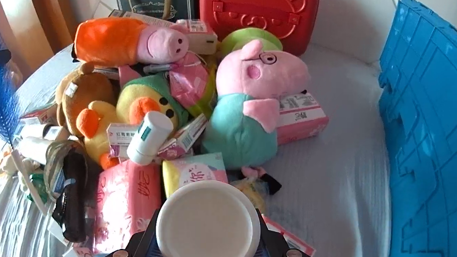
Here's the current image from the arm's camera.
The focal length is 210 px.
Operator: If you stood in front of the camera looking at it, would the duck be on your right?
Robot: yes
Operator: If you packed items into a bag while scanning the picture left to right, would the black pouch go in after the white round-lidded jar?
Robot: no
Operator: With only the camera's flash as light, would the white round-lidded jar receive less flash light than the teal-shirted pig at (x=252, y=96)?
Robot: no
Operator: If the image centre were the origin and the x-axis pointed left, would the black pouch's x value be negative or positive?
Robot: positive
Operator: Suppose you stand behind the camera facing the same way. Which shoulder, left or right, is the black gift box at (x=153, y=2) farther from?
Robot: right
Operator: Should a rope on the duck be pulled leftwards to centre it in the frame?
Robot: no
